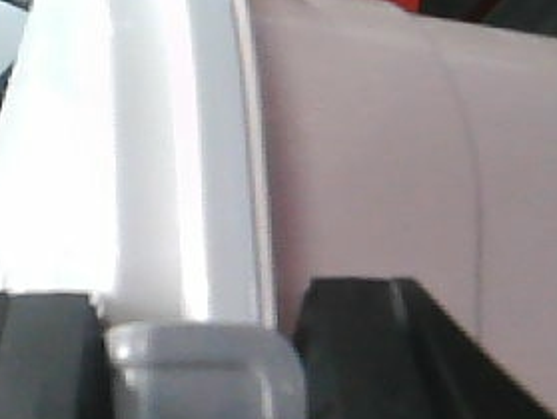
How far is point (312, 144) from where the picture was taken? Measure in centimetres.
15.1 cm.
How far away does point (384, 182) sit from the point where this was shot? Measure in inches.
6.1 in.
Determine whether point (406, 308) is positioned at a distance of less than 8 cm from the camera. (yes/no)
No.
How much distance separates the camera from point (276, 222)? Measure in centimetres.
14.3 cm.
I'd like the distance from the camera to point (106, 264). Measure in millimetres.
122 mm.
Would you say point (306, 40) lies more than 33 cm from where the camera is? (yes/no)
No.
